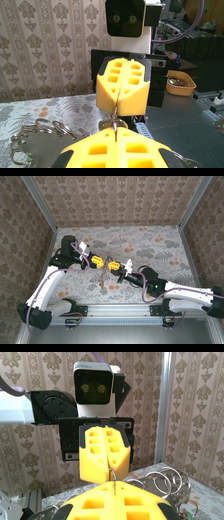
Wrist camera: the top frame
Judging by depth only, is pixel (86, 29) nearer to the viewer than the orange tray at (180, 83)?
Answer:
yes
Judging by depth only, is pixel (165, 38) nearer to the viewer than pixel (115, 80)?
Answer:
no
Judging by depth only, is pixel (103, 12) nearer to the viewer than pixel (157, 11)?
Answer:
no
Judging by depth only, is pixel (212, 9) nearer to the viewer than pixel (28, 111)?
Answer:
no
Straight-line distance, pixel (103, 12) to the orange tray at (180, 83)?
Answer:
approximately 64.3 centimetres
Please compute the straight-line distance between pixel (165, 38) and pixel (212, 9).
Answer:
approximately 412.9 centimetres
Say how far pixel (86, 29) is from pixel (115, 80).
Answer:
approximately 64.3 centimetres
